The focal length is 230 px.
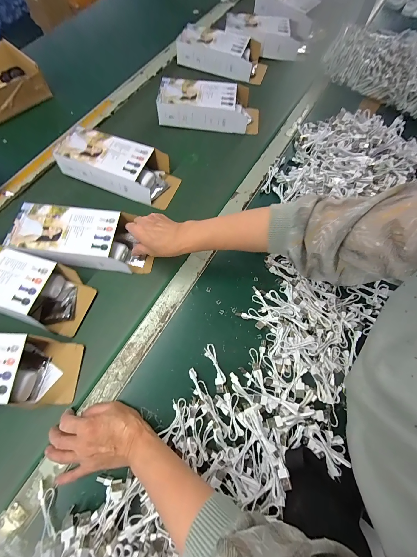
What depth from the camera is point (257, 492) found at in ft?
0.97

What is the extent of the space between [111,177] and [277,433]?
0.56m

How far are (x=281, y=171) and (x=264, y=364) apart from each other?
42.6cm

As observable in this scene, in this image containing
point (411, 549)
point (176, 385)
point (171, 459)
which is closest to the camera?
point (411, 549)

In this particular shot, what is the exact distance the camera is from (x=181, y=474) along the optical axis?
0.26m

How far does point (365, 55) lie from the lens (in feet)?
1.90

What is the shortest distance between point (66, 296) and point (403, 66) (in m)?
0.93

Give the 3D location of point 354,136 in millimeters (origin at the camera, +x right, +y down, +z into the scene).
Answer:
(319, -306, 508)

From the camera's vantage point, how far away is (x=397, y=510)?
18.6 cm

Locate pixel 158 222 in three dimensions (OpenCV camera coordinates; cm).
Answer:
(-8.4, -9.1, 39.1)

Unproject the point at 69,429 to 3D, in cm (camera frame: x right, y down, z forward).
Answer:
(-19.7, 21.5, 32.2)

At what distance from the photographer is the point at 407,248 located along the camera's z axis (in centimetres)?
22.1

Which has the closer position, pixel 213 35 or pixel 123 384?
pixel 123 384

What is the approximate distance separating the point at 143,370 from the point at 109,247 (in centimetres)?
22.6

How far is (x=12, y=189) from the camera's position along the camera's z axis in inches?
20.45

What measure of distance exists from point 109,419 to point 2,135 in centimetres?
75.1

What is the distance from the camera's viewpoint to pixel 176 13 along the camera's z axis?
1.02 meters

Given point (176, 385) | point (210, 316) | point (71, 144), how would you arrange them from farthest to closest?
point (71, 144)
point (210, 316)
point (176, 385)

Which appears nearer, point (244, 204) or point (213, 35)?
point (244, 204)

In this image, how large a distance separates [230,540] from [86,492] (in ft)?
0.82

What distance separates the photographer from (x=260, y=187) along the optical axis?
20.80 inches

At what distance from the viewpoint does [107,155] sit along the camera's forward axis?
1.656ft
